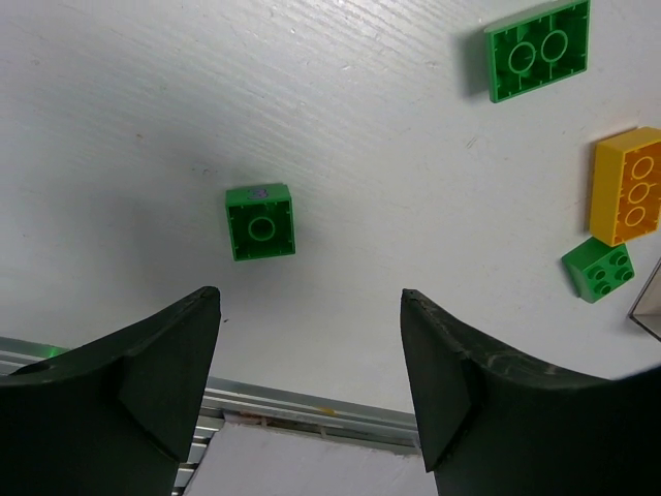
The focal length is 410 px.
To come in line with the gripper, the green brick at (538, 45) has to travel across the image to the left.
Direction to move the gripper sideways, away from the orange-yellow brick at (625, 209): left.
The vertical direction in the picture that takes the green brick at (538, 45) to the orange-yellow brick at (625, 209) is down.
